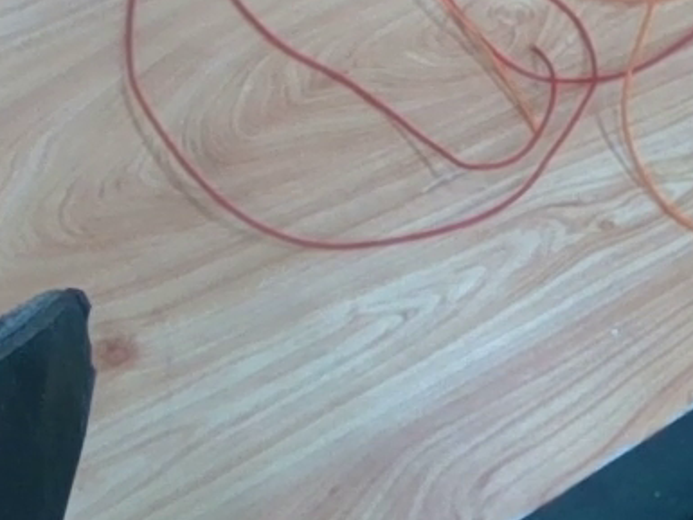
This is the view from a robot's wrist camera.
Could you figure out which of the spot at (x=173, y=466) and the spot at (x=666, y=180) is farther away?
The spot at (x=666, y=180)

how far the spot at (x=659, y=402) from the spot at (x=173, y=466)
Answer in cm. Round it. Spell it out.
Seventeen centimetres

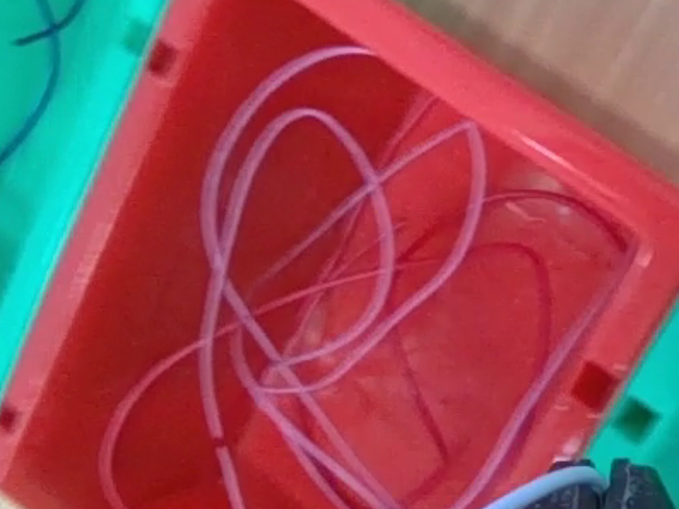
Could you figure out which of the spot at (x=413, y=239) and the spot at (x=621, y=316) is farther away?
The spot at (x=413, y=239)

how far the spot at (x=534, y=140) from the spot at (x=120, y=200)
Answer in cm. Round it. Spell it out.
Ten centimetres

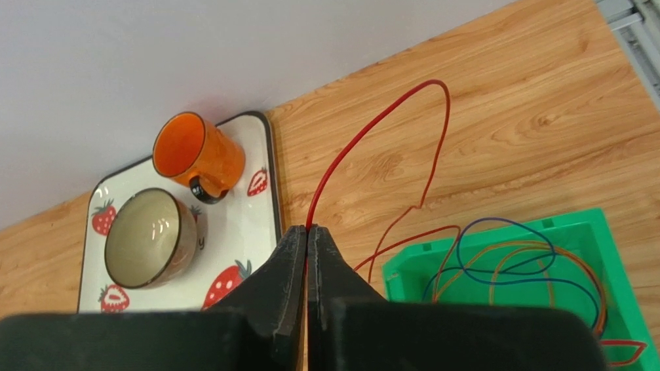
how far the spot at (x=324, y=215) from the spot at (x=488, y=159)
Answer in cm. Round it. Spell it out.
Nineteen centimetres

